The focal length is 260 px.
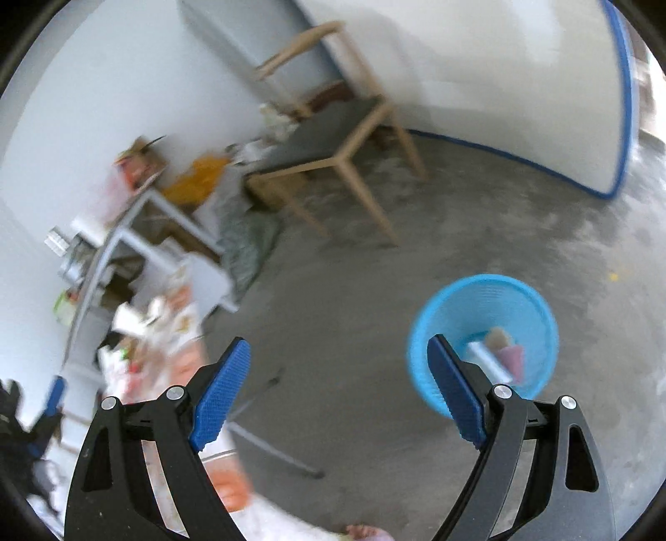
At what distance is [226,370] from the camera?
86 mm

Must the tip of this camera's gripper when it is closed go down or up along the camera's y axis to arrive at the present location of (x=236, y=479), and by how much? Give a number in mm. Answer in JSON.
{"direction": "down", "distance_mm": 174}

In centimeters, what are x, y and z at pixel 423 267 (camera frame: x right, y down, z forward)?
(24.3, -1.7, 72.4)

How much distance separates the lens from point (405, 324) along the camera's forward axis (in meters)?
0.662

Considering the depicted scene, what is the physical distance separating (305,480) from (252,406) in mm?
339

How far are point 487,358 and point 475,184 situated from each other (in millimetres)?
612

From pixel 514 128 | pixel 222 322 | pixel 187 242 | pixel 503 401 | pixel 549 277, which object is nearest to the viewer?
pixel 503 401

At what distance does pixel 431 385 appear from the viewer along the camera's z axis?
357 mm

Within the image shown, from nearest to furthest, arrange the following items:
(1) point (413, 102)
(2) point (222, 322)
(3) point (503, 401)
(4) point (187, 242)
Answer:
(3) point (503, 401), (1) point (413, 102), (2) point (222, 322), (4) point (187, 242)

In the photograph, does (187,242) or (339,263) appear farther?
(187,242)

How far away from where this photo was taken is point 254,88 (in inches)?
55.75

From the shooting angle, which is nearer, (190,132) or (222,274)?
(222,274)

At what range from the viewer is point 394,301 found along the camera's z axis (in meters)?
0.717

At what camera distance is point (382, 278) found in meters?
0.785

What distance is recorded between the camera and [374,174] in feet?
3.637

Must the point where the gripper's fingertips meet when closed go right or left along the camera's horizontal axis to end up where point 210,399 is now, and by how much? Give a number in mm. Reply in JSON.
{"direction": "left", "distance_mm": 45}

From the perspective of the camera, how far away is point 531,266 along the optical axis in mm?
528

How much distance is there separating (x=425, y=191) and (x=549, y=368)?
76.4 cm

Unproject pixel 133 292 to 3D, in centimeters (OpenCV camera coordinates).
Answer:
(-136.1, 12.5, 127.8)

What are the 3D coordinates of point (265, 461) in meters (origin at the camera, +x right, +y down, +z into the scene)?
(-0.239, 0.605, 0.632)

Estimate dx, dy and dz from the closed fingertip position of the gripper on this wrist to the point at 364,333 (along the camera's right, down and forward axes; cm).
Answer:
(7.0, 13.5, 58.9)

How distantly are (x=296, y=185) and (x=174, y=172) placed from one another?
1141 mm

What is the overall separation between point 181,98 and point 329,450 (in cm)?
230.1

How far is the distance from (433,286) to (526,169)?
0.565 m

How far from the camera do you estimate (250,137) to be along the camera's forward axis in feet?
5.794

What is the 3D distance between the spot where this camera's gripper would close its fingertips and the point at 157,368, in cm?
40.4

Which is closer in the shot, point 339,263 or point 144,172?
point 339,263
